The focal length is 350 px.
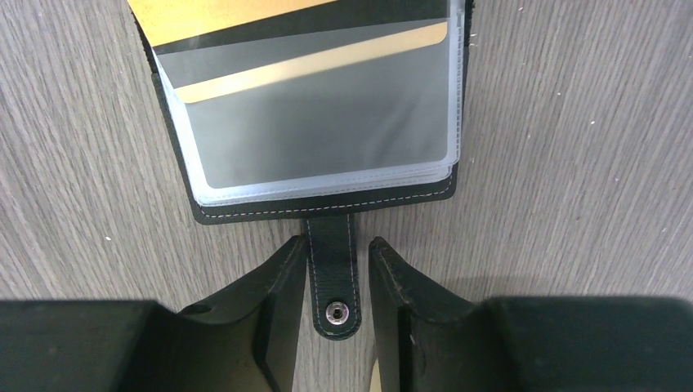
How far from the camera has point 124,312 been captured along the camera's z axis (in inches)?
1.31

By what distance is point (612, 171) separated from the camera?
149 millimetres

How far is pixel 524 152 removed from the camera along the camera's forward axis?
0.461 feet

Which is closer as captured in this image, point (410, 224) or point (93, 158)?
point (93, 158)

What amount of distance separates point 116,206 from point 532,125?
0.163 meters

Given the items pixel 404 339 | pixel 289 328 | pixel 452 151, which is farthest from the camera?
pixel 452 151

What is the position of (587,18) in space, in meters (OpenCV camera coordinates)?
(0.083, -0.062, 0.119)

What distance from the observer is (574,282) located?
0.179 meters

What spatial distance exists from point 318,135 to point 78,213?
0.321ft

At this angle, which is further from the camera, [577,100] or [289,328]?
[577,100]

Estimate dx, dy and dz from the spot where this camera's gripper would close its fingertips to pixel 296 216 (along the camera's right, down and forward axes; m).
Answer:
(-0.015, -0.012, -0.012)

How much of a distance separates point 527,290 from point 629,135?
0.275ft

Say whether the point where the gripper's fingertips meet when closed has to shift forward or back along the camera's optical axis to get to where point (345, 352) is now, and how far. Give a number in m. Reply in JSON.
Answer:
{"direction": "forward", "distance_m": 0.037}

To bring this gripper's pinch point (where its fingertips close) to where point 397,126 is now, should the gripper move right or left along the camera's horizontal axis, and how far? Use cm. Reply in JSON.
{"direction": "right", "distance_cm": 2.2}

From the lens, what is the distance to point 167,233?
142 mm

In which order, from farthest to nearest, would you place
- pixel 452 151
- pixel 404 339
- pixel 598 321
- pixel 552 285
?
pixel 552 285 > pixel 452 151 > pixel 404 339 > pixel 598 321

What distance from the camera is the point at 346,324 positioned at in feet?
0.479

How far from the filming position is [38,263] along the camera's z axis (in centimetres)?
14.2

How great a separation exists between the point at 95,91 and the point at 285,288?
0.090 metres

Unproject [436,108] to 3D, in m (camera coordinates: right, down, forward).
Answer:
(0.031, -0.031, 0.118)

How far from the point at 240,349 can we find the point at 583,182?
0.155 m

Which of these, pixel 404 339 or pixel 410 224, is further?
pixel 410 224

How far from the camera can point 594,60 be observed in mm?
126

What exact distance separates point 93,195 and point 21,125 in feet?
0.101

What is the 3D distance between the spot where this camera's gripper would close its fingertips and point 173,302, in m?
0.079

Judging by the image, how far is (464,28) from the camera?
0.114 m

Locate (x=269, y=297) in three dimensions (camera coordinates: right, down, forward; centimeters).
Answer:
(-1.7, 2.3, 8.2)
